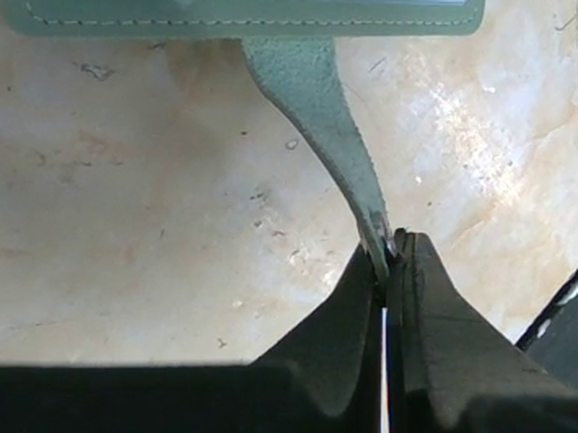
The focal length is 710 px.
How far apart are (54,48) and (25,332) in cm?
5.9

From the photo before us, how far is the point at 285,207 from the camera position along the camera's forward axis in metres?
0.168

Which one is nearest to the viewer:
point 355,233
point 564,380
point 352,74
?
point 352,74

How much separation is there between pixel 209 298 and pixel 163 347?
0.049ft

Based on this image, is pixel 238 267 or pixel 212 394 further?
pixel 238 267

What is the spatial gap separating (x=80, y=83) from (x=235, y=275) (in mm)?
59

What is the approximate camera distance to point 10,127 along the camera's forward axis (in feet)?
0.430

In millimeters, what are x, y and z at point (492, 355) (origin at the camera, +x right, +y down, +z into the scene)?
(26, 18, 88)

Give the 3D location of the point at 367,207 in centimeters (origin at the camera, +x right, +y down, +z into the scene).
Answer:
(1.5, -0.2, 13.5)

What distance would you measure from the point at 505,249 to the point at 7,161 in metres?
0.148

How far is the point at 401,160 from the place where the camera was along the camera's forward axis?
18.0cm

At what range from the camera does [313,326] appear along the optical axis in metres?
0.101

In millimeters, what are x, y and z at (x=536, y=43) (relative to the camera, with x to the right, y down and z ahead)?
(68, -48, 183)

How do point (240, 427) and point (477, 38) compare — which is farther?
point (477, 38)

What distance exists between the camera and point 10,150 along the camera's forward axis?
0.436 feet

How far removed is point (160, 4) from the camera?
0.122 m

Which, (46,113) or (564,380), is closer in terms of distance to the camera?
(46,113)

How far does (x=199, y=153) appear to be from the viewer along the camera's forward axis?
151 millimetres

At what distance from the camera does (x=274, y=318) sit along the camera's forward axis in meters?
0.183

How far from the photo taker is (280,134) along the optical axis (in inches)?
6.23

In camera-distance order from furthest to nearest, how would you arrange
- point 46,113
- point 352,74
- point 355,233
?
point 355,233
point 352,74
point 46,113

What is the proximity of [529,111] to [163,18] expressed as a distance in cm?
11.6
